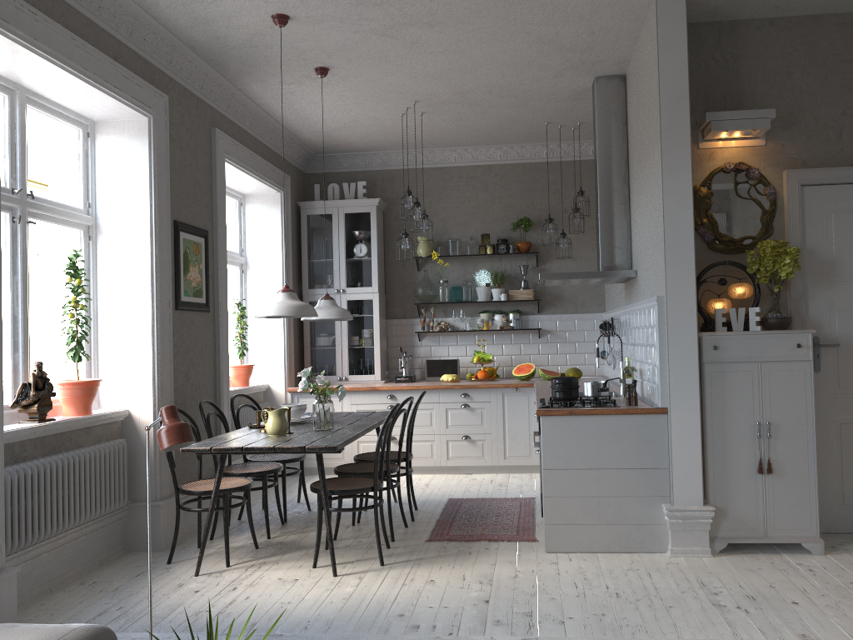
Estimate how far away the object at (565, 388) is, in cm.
465.6
